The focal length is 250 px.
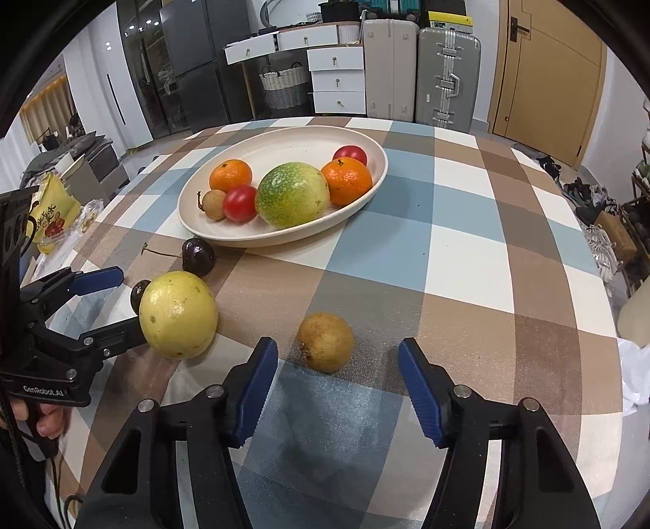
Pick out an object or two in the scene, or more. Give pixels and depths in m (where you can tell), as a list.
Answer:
- checked-cloth table [466,227]: 0.209 m
- fridge [190,61]

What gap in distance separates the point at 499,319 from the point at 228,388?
0.175 m

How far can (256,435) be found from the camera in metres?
0.123

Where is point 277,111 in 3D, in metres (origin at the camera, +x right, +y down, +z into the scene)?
(-0.501, -1.417, 1.691)

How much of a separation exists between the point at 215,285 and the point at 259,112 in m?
2.291

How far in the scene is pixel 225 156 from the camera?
280 millimetres

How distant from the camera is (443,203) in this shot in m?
0.230

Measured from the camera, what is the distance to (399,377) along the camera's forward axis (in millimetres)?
140

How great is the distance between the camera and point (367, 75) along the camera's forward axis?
127.8cm

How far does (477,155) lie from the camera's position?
0.298m

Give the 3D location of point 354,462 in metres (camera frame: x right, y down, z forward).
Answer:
(0.009, 0.100, 0.112)

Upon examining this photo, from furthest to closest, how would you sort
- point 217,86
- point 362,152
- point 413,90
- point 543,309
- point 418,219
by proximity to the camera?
point 217,86 → point 413,90 → point 362,152 → point 418,219 → point 543,309

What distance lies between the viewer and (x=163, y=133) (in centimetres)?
216.2

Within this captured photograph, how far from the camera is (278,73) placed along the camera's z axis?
4.546 ft

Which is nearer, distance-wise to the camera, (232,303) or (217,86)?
(232,303)

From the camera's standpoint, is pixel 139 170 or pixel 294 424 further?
pixel 139 170

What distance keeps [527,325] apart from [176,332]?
23.8cm

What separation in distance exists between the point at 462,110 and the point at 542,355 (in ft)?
5.845
